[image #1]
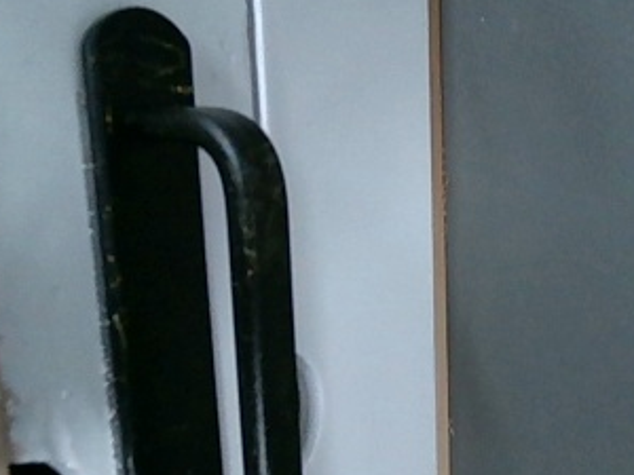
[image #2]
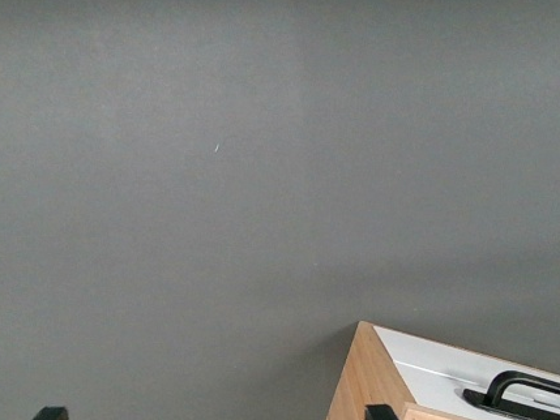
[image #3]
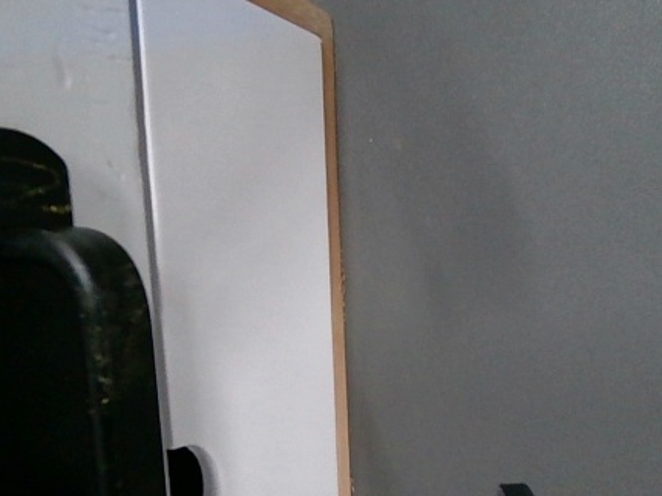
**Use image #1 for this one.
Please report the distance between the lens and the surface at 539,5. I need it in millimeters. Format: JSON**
{"result_mm": 290}

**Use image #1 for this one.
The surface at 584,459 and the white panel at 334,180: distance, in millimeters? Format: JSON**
{"result_mm": 151}

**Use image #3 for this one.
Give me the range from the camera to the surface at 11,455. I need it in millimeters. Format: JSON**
{"result_mm": 128}

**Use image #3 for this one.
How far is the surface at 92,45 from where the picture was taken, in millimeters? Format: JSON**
{"result_mm": 154}

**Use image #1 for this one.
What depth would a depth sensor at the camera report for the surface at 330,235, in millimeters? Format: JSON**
{"result_mm": 247}

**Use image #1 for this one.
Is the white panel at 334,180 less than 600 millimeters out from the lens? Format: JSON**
{"result": true}

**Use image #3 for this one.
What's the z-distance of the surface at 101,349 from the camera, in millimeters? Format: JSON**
{"result_mm": 116}

